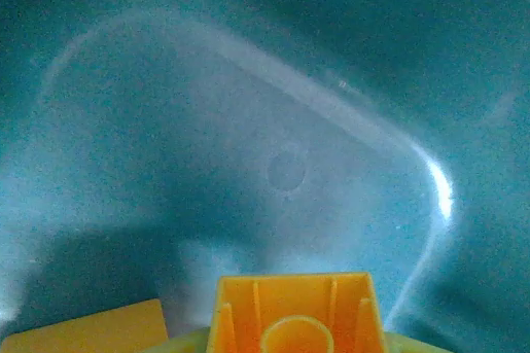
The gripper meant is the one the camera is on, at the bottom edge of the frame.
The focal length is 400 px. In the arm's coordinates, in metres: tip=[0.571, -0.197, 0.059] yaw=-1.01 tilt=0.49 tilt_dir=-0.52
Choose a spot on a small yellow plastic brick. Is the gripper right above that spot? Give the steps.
Small yellow plastic brick: at (298, 345)
Spot straight below the gripper: (298, 352)
Error right in the image ~ -0.004 m
Error up in the image ~ 0.010 m
Image right, in the arm's axes = (cos(yaw), sin(yaw)) = (cos(-1.01), sin(-1.01)) = (0.532, -0.847)
Image up, in the arm's axes = (-sin(yaw), cos(yaw)) = (0.847, 0.532)
Move = error right * image right + error up * image up = -0.004 * (0.532, -0.847) + 0.010 * (0.847, 0.532) = (0.006, 0.009) m
New position = tip + move = (0.571, -0.197) + (0.006, 0.009) = (0.577, -0.188) m
Distance to move = sqrt(0.006**2 + 0.009**2) = 0.011 m
Lined up (within 0.02 m)? 0.011 < 0.02, so yes
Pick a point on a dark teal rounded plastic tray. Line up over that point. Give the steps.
Dark teal rounded plastic tray: at (304, 113)
Spot straight below the gripper: (298, 352)
Error right in the image ~ 0.016 m
Error up in the image ~ 0.054 m
Image right, in the arm's axes = (cos(yaw), sin(yaw)) = (cos(-1.01), sin(-1.01)) = (0.532, -0.847)
Image up, in the arm's axes = (-sin(yaw), cos(yaw)) = (0.847, 0.532)
Move = error right * image right + error up * image up = 0.016 * (0.532, -0.847) + 0.054 * (0.847, 0.532) = (0.054, 0.015) m
New position = tip + move = (0.571, -0.197) + (0.054, 0.015) = (0.625, -0.182) m
Distance to move = sqrt(0.054**2 + 0.015**2) = 0.056 m
Already lined up (within 0.02 m)? 0.056 >= 0.02, so no
